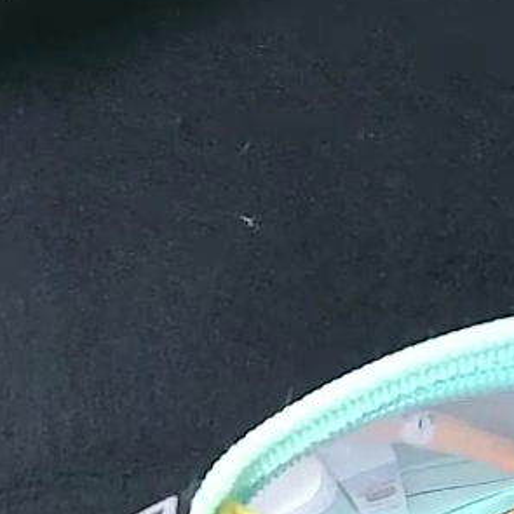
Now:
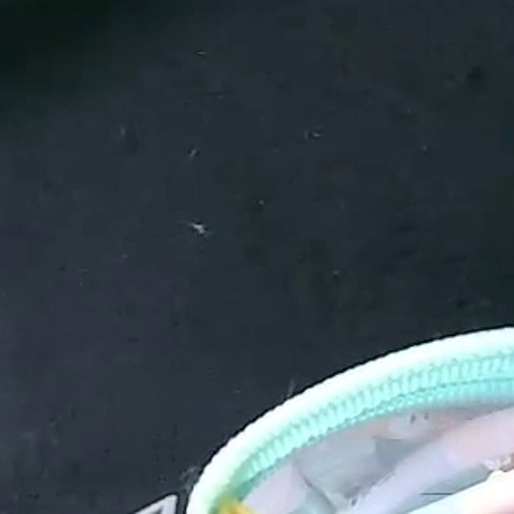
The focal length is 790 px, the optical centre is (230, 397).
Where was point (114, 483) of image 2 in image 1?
[147, 467]
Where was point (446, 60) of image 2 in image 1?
[508, 69]
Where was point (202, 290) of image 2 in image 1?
[248, 282]
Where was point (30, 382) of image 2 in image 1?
[70, 361]
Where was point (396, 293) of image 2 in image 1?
[441, 298]
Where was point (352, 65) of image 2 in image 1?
[413, 68]
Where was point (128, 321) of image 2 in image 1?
[171, 308]
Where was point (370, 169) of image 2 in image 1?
[423, 173]
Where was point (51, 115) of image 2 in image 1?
[108, 98]
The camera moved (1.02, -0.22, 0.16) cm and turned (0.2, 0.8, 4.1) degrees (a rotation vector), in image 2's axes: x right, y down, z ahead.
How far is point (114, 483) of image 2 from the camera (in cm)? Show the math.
In image 1: (147, 467)
Lens distortion: small
Corrected for the turn = (147, 467) rotated by (-0.2, -0.8, -4.1) degrees = (141, 476)
Shift in x = 141 - 114 = 27 px
Pixels from centre = 141 - 230 = -89 px
Depth = (focal length * move right - pixels from centre * move ahead) / shift = (790 * 1.02 - (-89) * 0.16) / 27 = (805.8 - (-14.24)) / 27 = 820.04 / 27 = 30.4 cm
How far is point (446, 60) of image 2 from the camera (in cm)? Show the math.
In image 1: (508, 69)
Lens distortion: small
Corrected for the turn = (508, 69) rotated by (-0.2, -0.8, -4.1) degrees = (471, 55)
Shift in x = 471 - 446 = 25 px
Pixels from centre = 471 - 230 = 241 px
Depth = (focal length * move right - pixels from centre * move ahead) / shift = (790 * 1.02 - 241 * 0.16) / 25 = (805.8 - 38.56) / 25 = 767.24 / 25 = 30.7 cm
